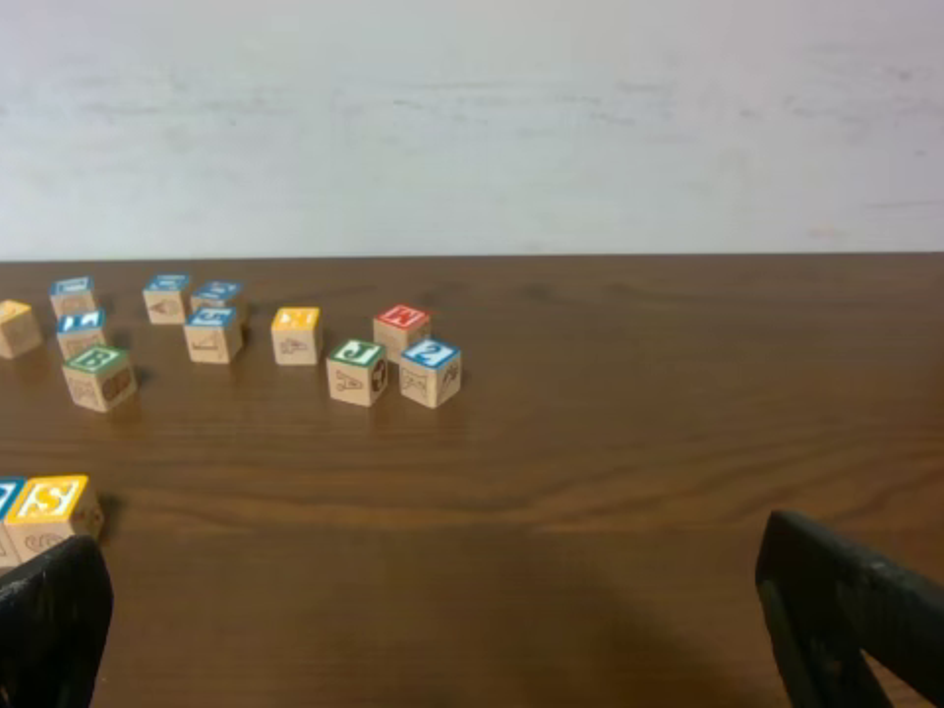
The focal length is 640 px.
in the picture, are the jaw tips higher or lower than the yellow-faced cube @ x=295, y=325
lower
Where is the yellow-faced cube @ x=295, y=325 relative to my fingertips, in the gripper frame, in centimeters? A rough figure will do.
9 centimeters to the left, 10 centimeters down, 34 centimeters forward
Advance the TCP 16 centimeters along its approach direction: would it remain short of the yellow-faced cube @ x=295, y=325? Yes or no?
yes
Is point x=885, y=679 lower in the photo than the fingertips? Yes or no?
yes
